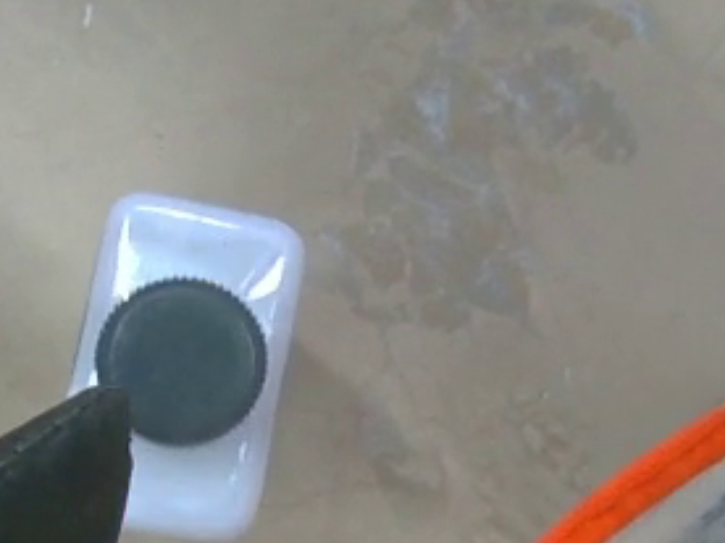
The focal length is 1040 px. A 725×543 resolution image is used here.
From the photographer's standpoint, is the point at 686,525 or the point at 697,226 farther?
the point at 697,226

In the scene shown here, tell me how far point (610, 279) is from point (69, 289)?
0.21 metres

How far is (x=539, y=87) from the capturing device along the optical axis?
433 mm

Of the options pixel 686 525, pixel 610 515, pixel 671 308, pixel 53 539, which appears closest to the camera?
pixel 53 539

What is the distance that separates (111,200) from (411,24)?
140 mm

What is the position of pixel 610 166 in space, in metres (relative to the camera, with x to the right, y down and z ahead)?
(0.106, -0.045, 0.433)

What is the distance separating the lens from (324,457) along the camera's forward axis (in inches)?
15.52

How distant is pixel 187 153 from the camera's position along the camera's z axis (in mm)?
403

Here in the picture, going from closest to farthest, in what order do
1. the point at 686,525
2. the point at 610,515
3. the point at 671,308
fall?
the point at 610,515 → the point at 686,525 → the point at 671,308

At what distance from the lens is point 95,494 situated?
13.8 cm

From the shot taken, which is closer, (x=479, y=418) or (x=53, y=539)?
(x=53, y=539)

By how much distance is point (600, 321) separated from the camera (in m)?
0.42

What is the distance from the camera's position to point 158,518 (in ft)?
0.74

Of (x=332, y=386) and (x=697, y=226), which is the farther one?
(x=697, y=226)

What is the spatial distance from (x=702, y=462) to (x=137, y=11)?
27.1cm

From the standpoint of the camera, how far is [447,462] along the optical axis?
40.2 cm

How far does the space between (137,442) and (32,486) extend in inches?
4.17

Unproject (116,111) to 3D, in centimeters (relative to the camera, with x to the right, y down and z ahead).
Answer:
(-9.2, -6.1, 40.0)

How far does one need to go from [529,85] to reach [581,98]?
24 mm

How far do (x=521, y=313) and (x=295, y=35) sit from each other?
0.14 metres

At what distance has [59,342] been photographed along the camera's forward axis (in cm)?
38.4

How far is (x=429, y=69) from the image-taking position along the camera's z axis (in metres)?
0.42

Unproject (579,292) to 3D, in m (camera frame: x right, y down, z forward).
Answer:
(0.090, 0.009, 0.422)
